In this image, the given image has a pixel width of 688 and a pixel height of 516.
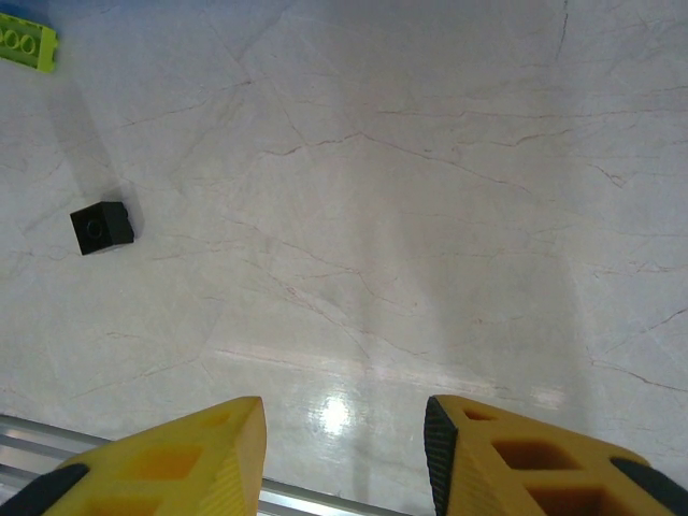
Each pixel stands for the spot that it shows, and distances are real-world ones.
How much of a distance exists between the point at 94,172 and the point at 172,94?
0.090 meters

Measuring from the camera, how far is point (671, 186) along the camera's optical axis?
21.6 centimetres

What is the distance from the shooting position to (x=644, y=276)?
0.225 meters

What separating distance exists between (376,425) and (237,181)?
0.188 metres

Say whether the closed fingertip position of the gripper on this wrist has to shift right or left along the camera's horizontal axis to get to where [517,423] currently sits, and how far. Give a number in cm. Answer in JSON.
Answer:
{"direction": "right", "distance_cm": 3.1}

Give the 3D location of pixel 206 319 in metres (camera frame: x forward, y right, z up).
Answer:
(0.306, -0.096, -0.044)

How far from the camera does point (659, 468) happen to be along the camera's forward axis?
235 mm

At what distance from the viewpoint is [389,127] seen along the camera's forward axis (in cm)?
25.3

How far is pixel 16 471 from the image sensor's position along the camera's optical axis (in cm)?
38.6

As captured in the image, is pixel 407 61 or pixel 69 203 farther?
pixel 69 203

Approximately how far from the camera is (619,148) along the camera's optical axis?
8.70 inches

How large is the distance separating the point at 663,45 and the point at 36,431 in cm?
53.0

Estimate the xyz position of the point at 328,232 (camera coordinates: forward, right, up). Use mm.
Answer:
(272, -7, 17)

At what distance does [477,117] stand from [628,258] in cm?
11.2

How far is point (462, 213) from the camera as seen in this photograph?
0.247m

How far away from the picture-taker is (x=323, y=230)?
273 mm

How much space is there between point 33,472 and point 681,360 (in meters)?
0.505

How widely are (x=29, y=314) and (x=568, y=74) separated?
1.420ft

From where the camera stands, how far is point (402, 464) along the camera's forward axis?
278mm

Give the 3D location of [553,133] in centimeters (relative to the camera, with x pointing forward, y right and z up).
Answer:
(22.9, 11.7, 6.9)

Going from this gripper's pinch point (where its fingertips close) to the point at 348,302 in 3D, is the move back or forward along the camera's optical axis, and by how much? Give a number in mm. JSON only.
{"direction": "forward", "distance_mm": 182}

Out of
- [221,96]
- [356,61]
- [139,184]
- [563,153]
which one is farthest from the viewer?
[139,184]

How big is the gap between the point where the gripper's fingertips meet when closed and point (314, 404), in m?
0.209

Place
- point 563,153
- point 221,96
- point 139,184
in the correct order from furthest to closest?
point 139,184 > point 221,96 > point 563,153

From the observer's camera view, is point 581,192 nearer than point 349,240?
Yes

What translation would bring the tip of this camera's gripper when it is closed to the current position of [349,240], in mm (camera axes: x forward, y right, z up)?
(176, 5, 47)
